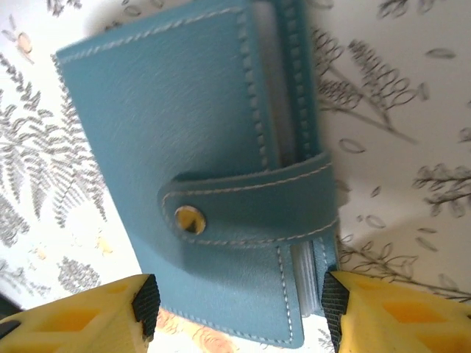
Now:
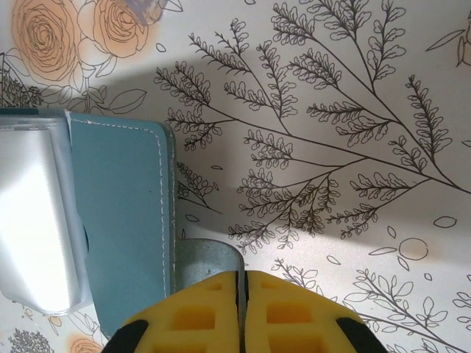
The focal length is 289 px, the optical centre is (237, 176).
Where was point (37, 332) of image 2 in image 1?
[88, 264]
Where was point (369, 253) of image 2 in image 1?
out of view
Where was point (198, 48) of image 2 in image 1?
out of view
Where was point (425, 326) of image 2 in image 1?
out of view
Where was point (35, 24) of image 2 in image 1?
out of view
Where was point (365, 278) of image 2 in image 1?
out of view
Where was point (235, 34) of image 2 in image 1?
out of view
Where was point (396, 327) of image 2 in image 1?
out of view
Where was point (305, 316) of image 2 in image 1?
on the gripper
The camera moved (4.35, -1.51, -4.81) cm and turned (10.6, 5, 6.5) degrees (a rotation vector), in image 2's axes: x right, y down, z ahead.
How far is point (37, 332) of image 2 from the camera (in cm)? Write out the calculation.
In image 1: (88, 264)
Lens distortion: small
Without the rotation = (88, 264) rotated by (-10.6, -5, -6.5) degrees = (55, 354)
Parallax in y = 354 - 332 = 22 px
Pixels from centre = 354 - 176 = 178 px
Depth = (focal length * move down - pixels from centre * move ahead) / parallax = (289 * (-1.51) - 178 * (-4.81)) / 22 = (-436.39 - (-856.18)) / 22 = 419.79 / 22 = 19.1 cm
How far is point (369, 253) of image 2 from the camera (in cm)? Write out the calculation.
In image 1: out of view, so can't triangulate
Depth ≈ 10.6 cm
